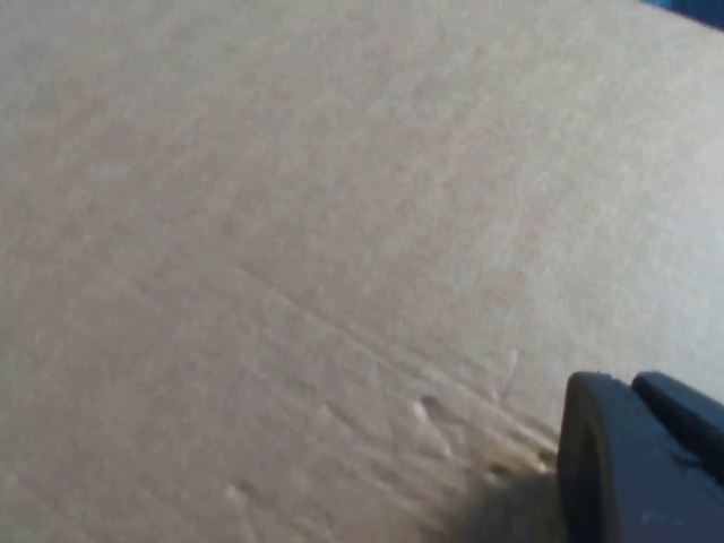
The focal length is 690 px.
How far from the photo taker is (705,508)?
3.00 inches

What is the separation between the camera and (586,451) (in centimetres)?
10.2

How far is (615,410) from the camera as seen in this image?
100mm

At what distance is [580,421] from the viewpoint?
0.106 m

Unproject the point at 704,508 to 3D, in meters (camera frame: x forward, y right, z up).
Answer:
(0.076, 0.037, -0.025)

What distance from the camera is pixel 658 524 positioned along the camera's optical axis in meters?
0.073

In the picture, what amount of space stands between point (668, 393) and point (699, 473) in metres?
0.023

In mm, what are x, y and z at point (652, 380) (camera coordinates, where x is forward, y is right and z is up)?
(112, 46, -16)

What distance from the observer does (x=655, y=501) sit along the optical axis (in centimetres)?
7.8

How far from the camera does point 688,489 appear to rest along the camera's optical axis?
80 millimetres

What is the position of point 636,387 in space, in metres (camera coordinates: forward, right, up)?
(0.111, 0.044, -0.018)

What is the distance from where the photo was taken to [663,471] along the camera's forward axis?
8.4 cm

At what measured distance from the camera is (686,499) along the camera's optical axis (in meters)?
0.078
